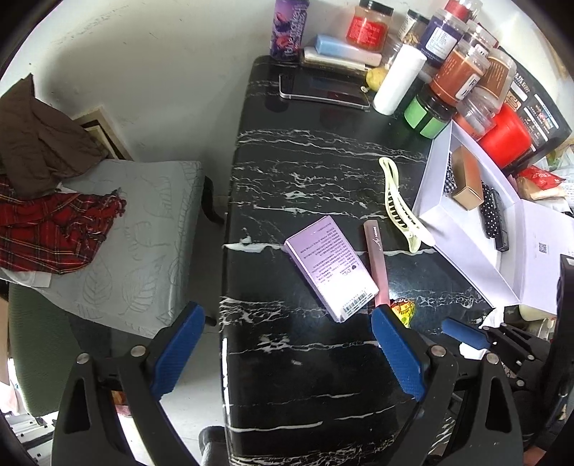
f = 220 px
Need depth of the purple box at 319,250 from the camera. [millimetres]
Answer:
196
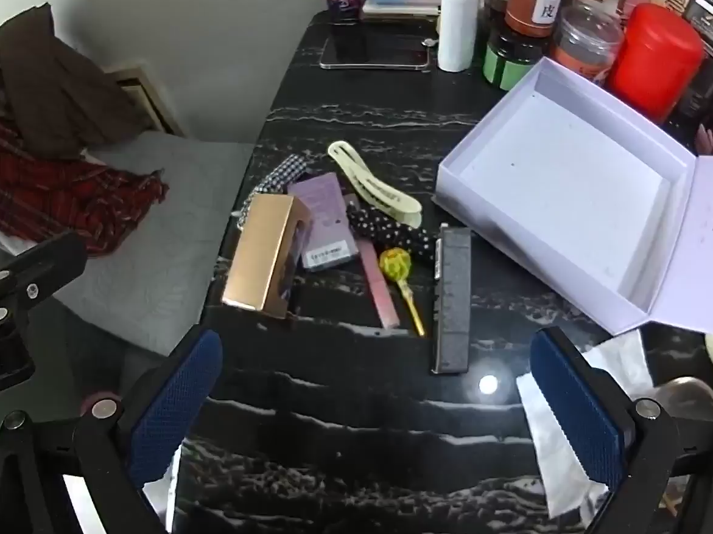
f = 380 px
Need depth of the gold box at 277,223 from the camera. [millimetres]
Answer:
302
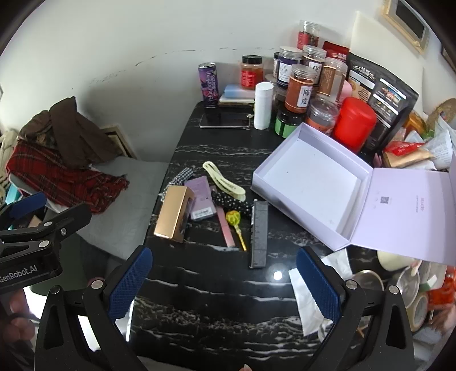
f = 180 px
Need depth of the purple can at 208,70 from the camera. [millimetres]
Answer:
429
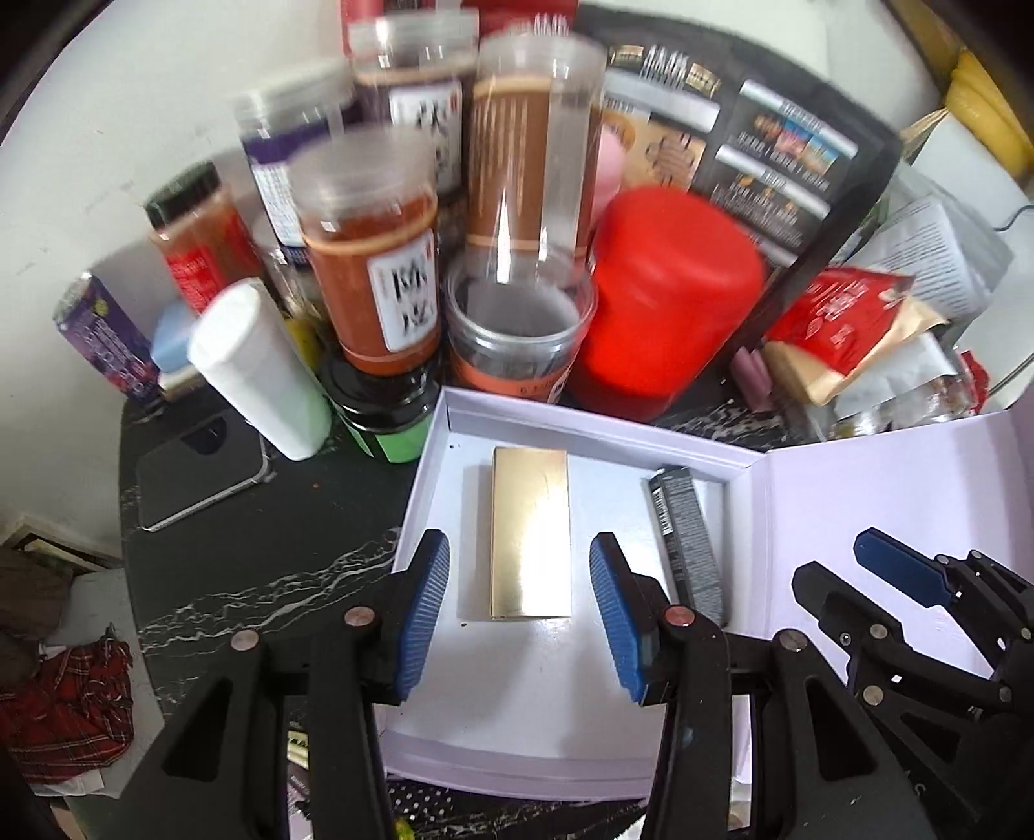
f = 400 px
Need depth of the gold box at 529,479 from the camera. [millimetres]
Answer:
228
